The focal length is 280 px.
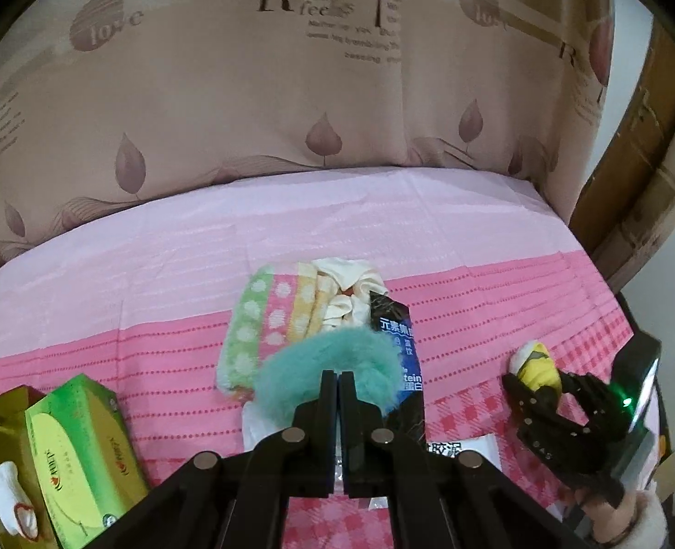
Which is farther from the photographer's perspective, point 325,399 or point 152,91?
point 152,91

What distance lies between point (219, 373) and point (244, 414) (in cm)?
3.3

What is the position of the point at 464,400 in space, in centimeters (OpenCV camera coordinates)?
(11.3, 10.9, 21.4)

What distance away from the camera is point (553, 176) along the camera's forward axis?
1.356ft

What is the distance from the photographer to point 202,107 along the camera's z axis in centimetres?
27.8

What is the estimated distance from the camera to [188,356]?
218 mm

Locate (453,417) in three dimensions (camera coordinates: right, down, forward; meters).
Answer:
(0.099, 0.119, 0.203)

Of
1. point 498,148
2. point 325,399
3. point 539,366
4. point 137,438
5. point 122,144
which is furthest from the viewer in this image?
point 498,148

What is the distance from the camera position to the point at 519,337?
259 millimetres

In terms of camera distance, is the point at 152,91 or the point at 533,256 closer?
the point at 152,91

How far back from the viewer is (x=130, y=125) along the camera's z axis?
0.253 metres

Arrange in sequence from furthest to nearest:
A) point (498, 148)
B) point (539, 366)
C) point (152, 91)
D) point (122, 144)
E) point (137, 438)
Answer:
point (498, 148) → point (122, 144) → point (152, 91) → point (539, 366) → point (137, 438)

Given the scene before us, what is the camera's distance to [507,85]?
0.325 metres

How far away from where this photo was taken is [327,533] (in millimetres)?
141

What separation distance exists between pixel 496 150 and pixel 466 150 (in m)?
0.072

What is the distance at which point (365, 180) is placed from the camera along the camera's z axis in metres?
0.391

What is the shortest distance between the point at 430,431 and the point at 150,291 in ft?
0.996

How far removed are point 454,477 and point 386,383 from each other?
0.257 feet

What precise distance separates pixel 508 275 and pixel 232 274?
328mm

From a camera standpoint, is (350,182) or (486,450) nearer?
(486,450)

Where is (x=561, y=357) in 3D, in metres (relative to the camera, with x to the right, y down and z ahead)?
(0.268, 0.092, 0.247)

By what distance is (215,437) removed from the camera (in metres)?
0.179

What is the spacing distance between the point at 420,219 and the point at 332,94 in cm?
19.9
